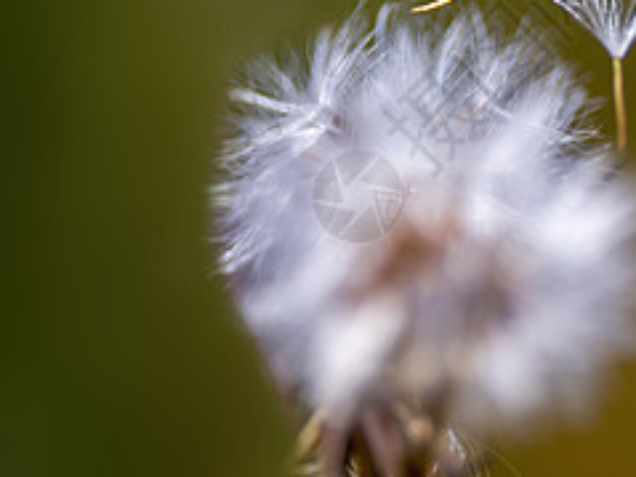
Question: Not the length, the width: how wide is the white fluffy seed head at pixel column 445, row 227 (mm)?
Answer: 25 mm

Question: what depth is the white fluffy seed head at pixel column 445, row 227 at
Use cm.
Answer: 9.0 cm

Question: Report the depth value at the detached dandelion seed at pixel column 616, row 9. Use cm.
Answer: 10.6 cm

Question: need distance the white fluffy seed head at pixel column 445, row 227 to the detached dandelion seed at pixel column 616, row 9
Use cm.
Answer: 2.3 cm

